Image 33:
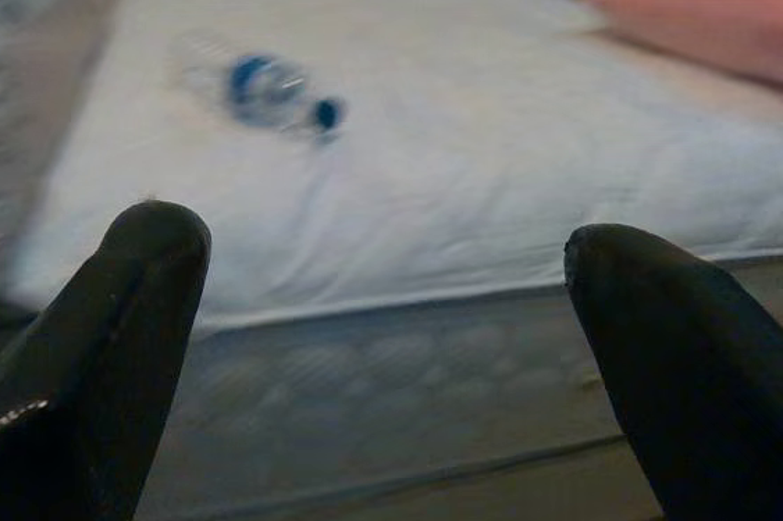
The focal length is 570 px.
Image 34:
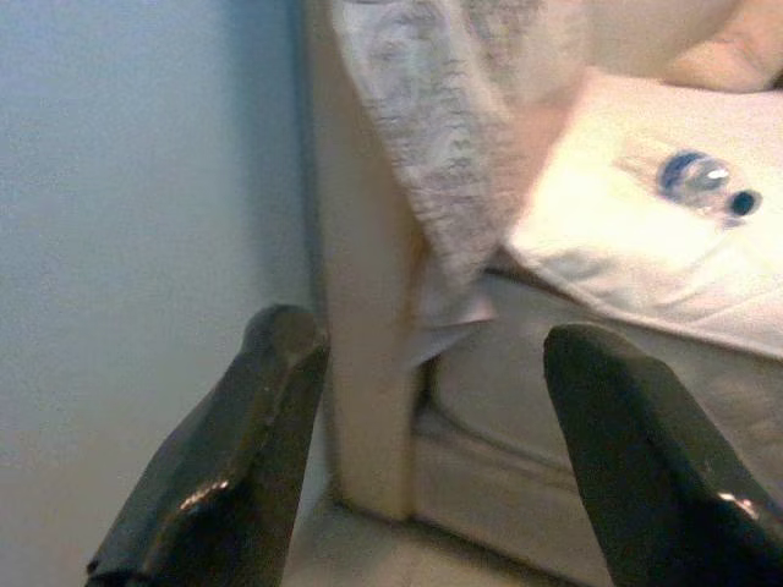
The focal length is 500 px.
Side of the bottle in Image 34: right.
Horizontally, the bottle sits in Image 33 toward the left.
